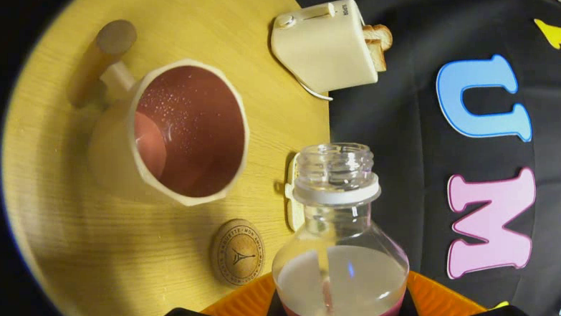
The bottle at [340, 262] lies at roughly 8.0 cm from the camera.
The real-world distance between the toaster at [326, 46] and the round wooden coaster at [238, 252] is approximately 35.6 cm.
In camera coordinates, point [471, 91] has a depth of 48.4 cm.
The range from the camera to the round wooden coaster at [238, 252] is 25.8 cm.
As far as I can tell, the toaster at [326, 46] is 32.8 cm from the camera.
From the lens, point [249, 36] is about 34.5 cm away.
